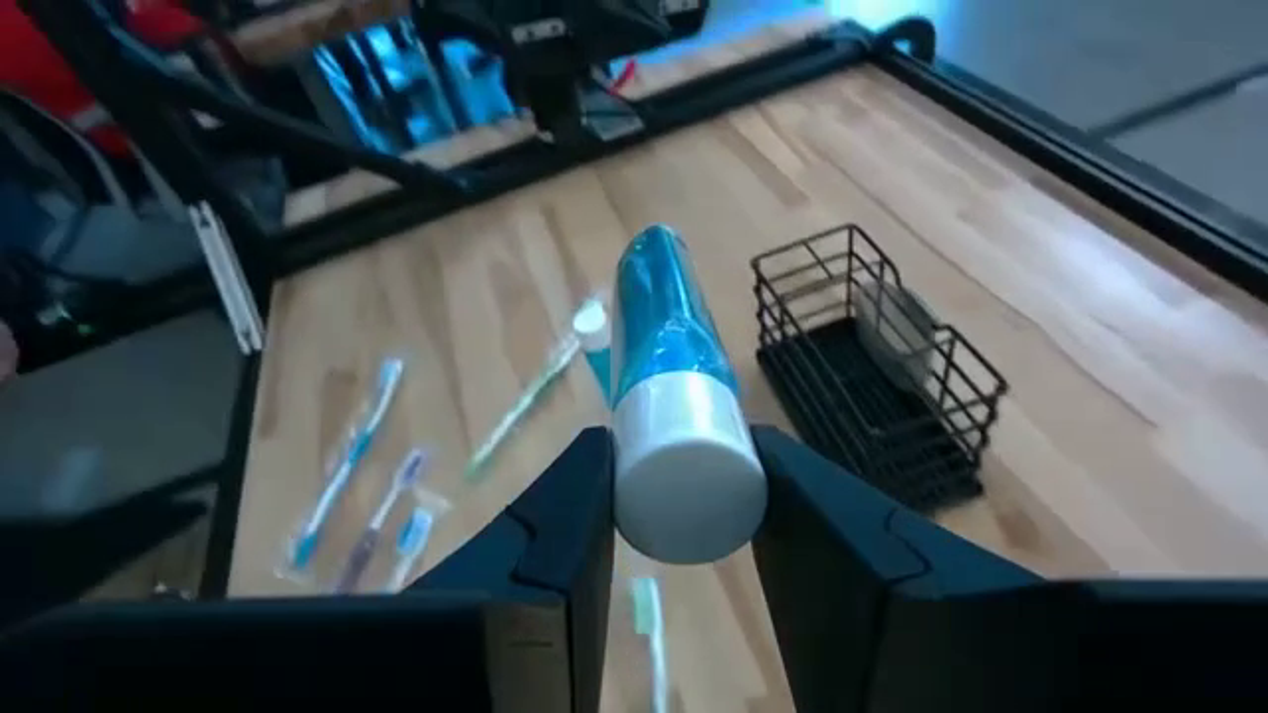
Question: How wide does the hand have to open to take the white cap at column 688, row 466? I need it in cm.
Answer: 2.0 cm

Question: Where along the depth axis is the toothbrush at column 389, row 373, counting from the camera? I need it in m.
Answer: 0.555 m

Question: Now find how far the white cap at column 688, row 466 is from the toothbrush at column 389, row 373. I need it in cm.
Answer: 51.3 cm

